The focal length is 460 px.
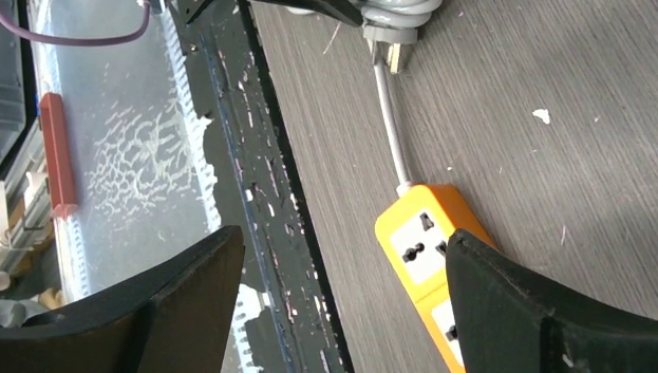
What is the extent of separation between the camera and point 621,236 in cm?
21.5

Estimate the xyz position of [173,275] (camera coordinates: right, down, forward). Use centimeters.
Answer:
(-3.4, 1.9, 10.2)

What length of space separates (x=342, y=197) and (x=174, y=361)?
0.252 m

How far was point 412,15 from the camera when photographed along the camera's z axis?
0.274 m

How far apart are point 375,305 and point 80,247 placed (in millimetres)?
568

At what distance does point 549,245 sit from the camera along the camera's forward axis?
0.782 ft

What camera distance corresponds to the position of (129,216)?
592 mm

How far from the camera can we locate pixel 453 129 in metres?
0.278

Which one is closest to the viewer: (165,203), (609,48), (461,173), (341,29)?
(609,48)

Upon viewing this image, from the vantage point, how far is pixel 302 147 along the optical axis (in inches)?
14.74

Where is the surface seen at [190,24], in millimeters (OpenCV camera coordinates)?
(-148, -173, 494)

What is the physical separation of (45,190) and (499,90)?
31.11 inches

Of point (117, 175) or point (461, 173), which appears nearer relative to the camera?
point (461, 173)

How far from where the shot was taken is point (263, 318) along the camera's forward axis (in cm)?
40.1

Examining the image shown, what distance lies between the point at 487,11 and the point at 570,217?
5.02 inches

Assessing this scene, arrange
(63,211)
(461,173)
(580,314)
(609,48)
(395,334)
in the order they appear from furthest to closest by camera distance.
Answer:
(63,211)
(395,334)
(461,173)
(609,48)
(580,314)

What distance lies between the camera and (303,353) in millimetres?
371

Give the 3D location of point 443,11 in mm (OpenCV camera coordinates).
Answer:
(72, -111, 284)

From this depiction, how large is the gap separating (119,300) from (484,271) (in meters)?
0.078

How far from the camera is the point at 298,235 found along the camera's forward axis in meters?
0.376

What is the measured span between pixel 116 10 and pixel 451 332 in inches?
24.42

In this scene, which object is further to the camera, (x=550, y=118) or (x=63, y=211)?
(x=63, y=211)

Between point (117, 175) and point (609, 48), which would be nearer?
point (609, 48)
